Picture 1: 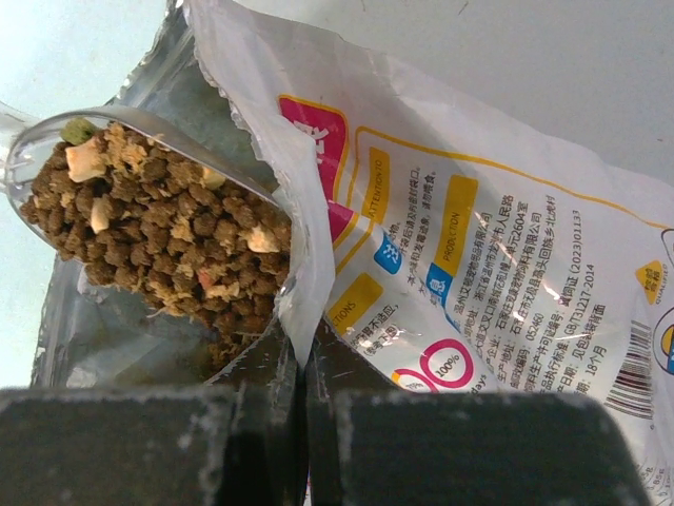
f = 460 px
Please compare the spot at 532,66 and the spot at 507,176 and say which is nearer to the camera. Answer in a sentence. Between the spot at 532,66 and the spot at 507,176, the lens is nearest to the spot at 507,176.
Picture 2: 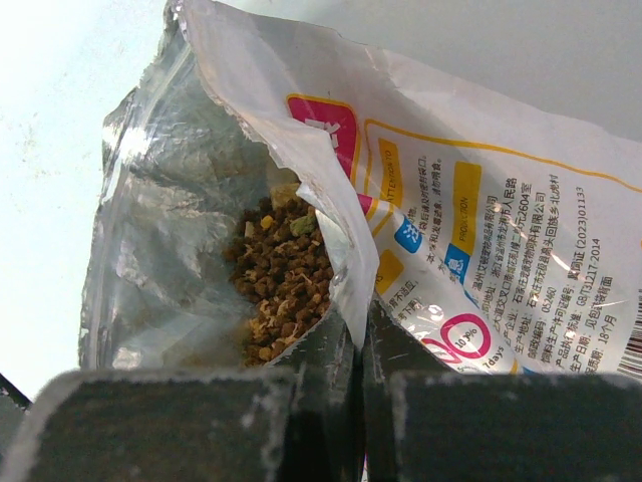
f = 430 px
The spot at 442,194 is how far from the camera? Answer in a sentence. The spot at 442,194 appears at a camera distance of 145 mm.
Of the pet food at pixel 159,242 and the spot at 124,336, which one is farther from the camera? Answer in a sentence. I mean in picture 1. Between the spot at 124,336 and the pet food at pixel 159,242, the object deeper in the scene is the spot at 124,336.
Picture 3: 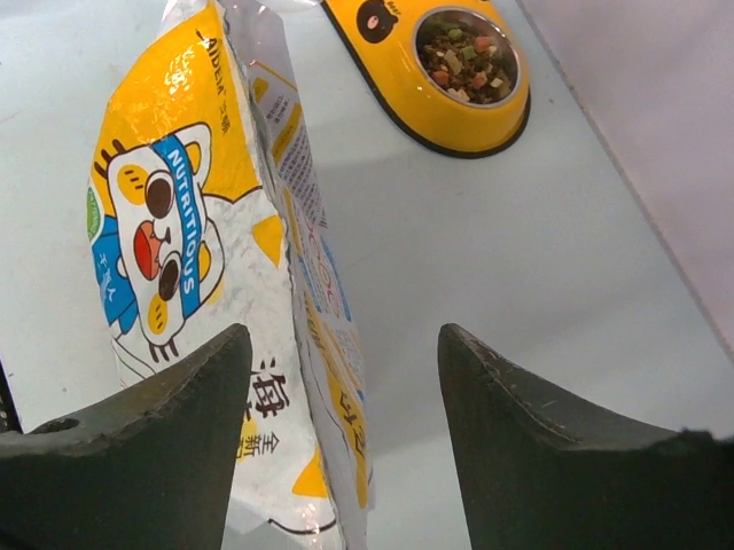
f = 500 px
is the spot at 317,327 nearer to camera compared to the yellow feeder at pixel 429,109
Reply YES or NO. YES
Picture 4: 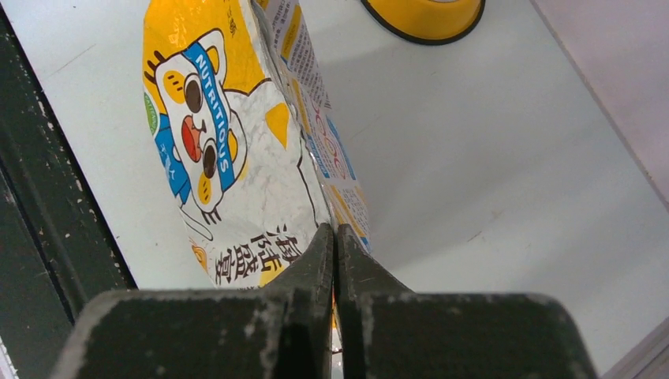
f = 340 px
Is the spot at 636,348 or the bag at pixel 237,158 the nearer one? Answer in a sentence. Comparing the spot at 636,348 with the bag at pixel 237,158, the nearer to the camera is the bag at pixel 237,158.
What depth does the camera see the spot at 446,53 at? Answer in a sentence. Judging by eye, the spot at 446,53 is 509 mm from the camera.
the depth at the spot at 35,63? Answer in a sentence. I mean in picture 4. Relative to the camera, the spot at 35,63 sits at a depth of 396 mm.
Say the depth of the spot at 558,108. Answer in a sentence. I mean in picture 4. Seen from the camera, the spot at 558,108 lies at a depth of 527 mm.
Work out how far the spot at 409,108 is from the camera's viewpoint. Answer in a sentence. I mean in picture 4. The depth of the spot at 409,108 is 477 mm.
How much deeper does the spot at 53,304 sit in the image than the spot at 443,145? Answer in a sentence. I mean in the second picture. Along the viewing axis, the spot at 53,304 lies beyond the spot at 443,145 by 223 mm.
